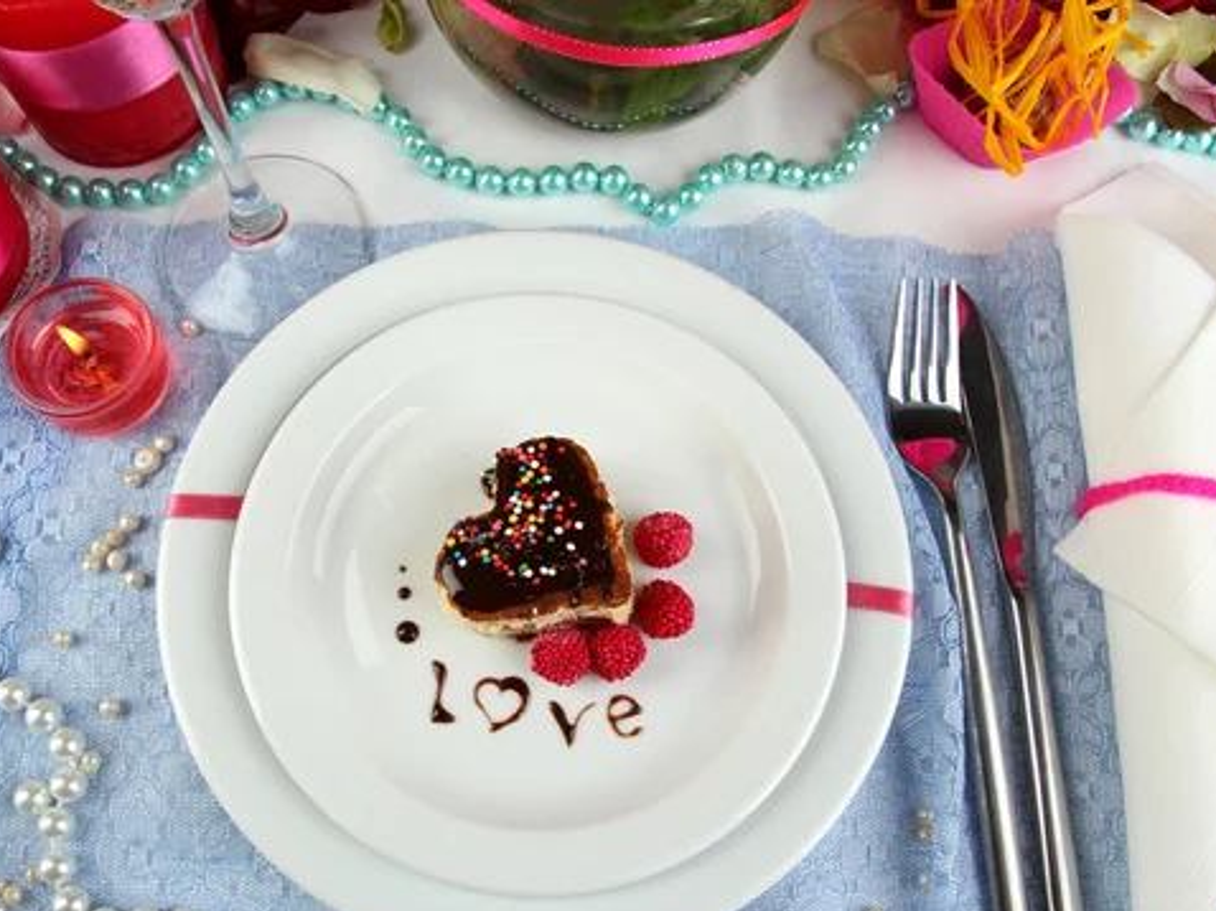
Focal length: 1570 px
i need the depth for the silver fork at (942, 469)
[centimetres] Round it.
Around 51 centimetres.
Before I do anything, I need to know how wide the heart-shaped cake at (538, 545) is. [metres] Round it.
About 0.06 metres.
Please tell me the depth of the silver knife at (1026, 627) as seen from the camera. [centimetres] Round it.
Roughly 50 centimetres.
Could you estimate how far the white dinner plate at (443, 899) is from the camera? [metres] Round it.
It's 0.45 metres away.
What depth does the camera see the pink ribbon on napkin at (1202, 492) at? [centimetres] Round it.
Approximately 48 centimetres.
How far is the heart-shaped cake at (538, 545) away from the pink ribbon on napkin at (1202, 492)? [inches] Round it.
That's roughly 8 inches.
